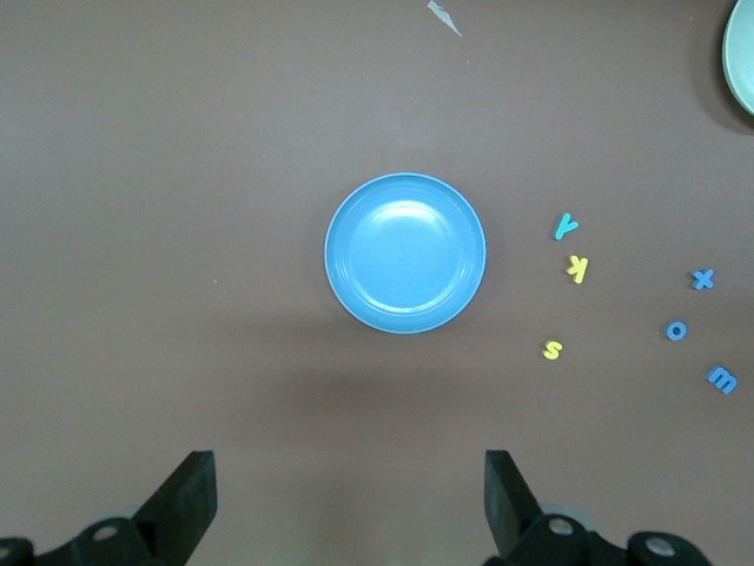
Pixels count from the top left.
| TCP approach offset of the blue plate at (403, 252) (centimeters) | 42.0 |
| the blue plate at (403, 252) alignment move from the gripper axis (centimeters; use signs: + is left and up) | [-3.8, 7.0] |
